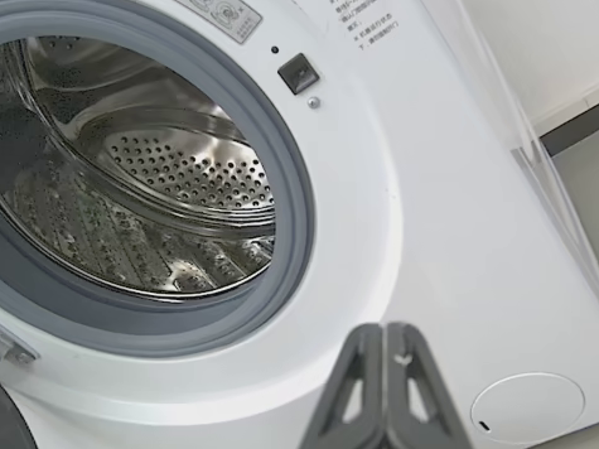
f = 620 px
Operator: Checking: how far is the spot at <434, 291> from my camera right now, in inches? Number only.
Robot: 20.4
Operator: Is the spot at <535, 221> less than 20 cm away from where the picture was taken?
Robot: no
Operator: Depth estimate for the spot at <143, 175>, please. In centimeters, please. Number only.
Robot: 96.0
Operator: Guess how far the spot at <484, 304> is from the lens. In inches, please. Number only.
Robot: 20.5
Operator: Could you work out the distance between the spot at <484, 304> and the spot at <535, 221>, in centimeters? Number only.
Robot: 8.9
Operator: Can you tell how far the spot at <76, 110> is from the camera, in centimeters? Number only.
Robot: 91.9
